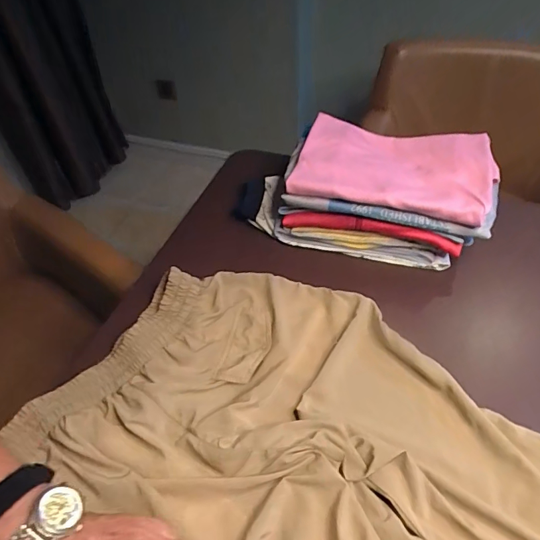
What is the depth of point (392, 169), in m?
0.665
